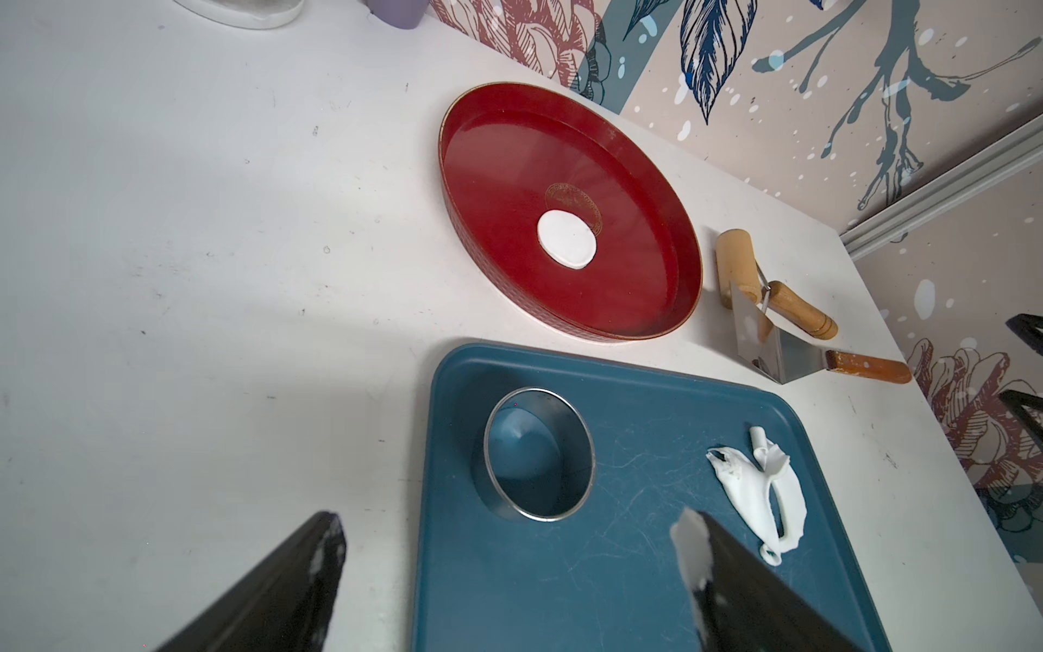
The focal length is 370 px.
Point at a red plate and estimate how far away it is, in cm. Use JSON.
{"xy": [530, 155], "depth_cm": 39.9}
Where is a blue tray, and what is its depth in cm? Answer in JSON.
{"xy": [573, 585], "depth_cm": 22.0}
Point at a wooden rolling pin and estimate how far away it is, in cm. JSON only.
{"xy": [736, 261], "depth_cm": 42.7}
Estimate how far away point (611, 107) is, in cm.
54.4
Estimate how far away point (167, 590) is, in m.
0.157
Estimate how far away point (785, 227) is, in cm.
62.1
